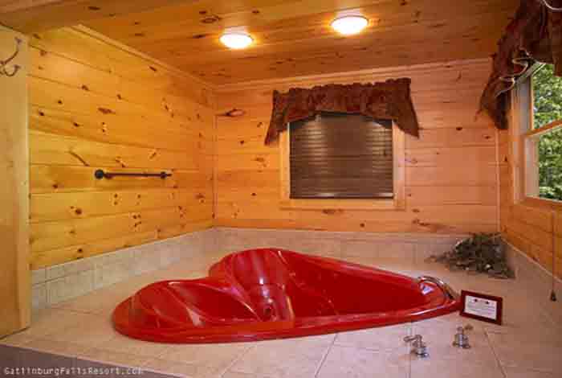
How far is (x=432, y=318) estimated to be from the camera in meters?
1.79

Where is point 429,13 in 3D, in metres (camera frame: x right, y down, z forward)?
(0.82, -0.98, 2.10)

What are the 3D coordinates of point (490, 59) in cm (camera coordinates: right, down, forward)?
(160, -99, 288)

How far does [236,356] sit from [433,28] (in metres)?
2.15

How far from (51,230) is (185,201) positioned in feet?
4.11

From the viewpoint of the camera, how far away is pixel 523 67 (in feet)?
7.00

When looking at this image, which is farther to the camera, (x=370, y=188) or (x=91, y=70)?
(x=370, y=188)

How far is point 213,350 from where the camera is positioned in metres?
1.47

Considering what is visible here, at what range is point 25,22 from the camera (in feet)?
5.41

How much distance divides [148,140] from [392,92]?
1.96 metres

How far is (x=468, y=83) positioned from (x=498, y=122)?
1.38 feet

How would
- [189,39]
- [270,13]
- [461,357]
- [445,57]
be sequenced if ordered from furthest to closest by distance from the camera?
[445,57] > [189,39] > [270,13] > [461,357]

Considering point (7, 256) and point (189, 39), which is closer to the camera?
point (7, 256)

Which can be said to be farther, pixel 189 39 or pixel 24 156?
pixel 189 39

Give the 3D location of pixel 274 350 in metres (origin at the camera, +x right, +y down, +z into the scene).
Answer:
(-0.03, 0.63, 1.47)

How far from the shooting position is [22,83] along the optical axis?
1740mm

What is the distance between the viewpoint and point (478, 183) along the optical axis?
2.97 metres

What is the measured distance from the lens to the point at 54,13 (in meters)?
1.57

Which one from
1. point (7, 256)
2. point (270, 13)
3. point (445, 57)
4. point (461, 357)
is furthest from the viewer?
point (445, 57)

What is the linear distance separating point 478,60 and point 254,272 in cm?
237

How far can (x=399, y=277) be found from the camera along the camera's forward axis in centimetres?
241

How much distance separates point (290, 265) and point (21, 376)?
180cm

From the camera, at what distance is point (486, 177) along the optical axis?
116 inches
